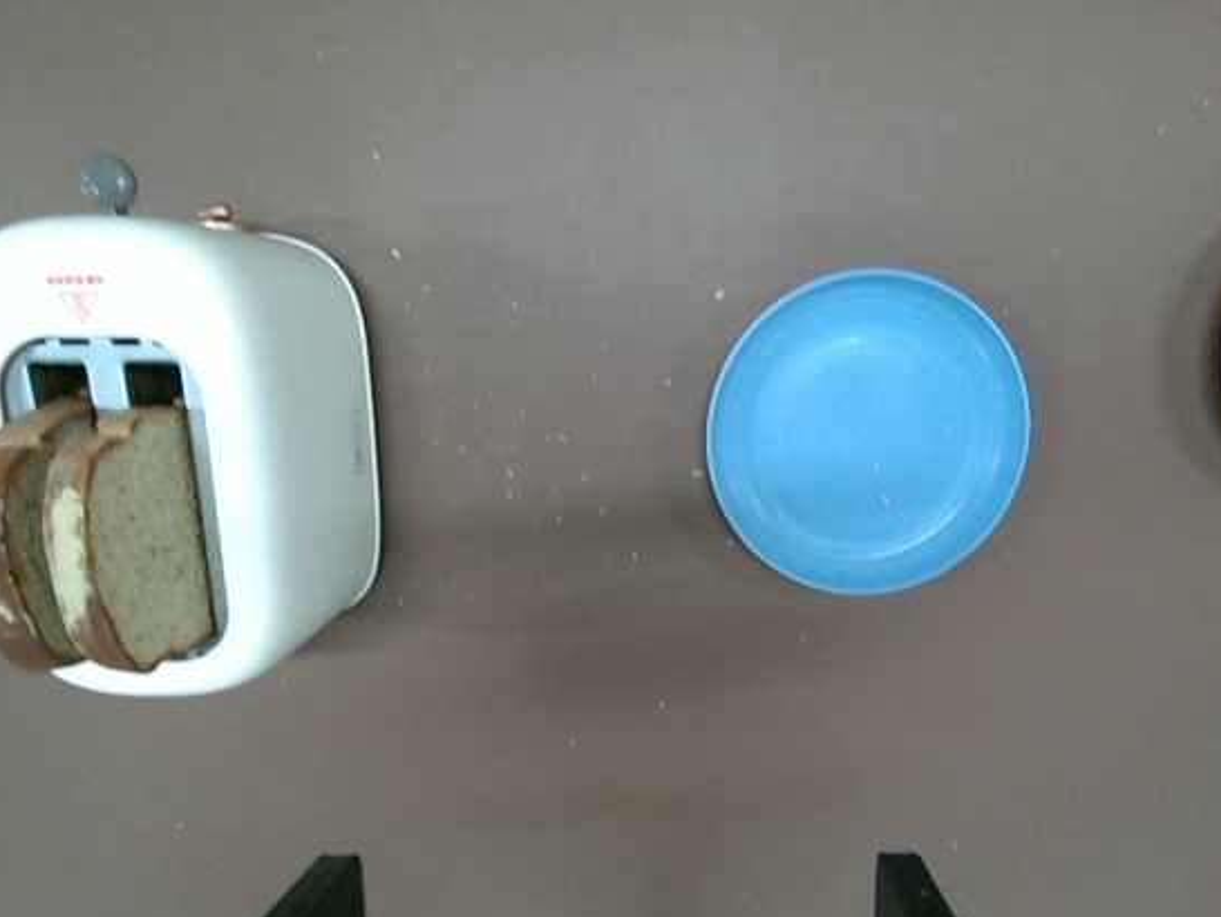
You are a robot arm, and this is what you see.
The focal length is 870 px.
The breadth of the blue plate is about 198 mm.
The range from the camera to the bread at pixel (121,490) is 348 mm.
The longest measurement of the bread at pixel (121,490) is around 106 mm.
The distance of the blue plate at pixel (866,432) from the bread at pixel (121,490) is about 400 mm.
